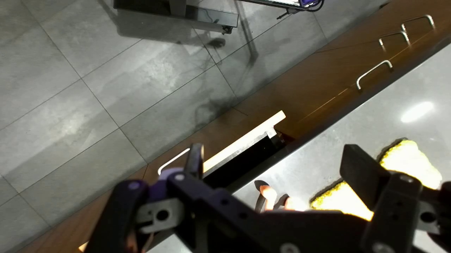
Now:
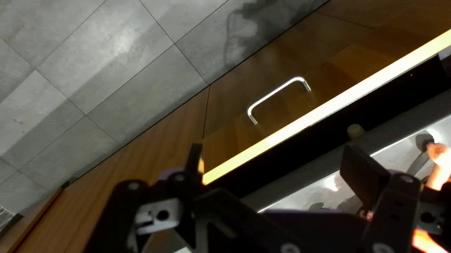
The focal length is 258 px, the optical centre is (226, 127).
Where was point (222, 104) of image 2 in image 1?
[154, 177]
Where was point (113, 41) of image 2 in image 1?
[62, 124]
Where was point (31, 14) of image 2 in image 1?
out of view
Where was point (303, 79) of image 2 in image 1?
hidden
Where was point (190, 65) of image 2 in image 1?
[132, 146]
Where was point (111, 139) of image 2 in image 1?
[42, 219]
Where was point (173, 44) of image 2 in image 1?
[117, 128]
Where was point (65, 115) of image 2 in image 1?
out of view
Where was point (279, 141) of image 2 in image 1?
hidden
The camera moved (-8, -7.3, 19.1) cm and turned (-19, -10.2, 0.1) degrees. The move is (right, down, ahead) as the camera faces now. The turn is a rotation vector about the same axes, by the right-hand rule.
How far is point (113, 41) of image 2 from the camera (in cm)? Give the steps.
Same point in image 1: (62, 124)
Lens distortion: small
Corrected for the turn = (62, 124) rotated by (19, 10.2, -0.1) degrees = (113, 39)
Disparity in y = 39 - 41 = -2 px, too small to triangulate
Depth by eye ≈ 111.8 cm
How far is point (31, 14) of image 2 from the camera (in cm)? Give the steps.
Same point in image 1: out of view, so can't triangulate
Depth by eye ≈ 106.8 cm
